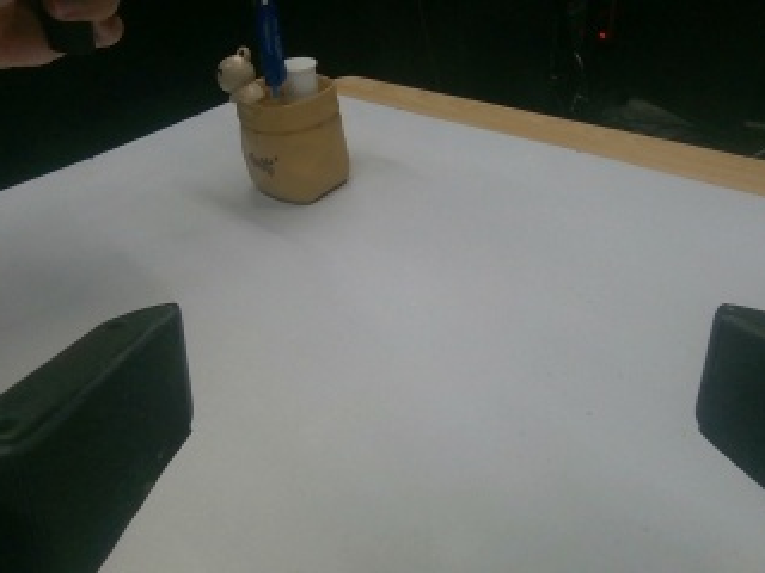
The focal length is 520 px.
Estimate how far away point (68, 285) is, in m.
0.343
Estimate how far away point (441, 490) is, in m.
0.206
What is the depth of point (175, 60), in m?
0.882
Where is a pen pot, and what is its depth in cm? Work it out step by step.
Position in the image: (290, 132)
Edge pixels: (286, 103), (305, 201)
Span in pixels = sqrt((305 - 286)**2 + (201 - 103)**2) = 100 px
Physical span ~ 7.3 cm
Distance from the camera = focal length * physical span / span in pixels = 520 * 7.3 / 100 = 38.0 cm
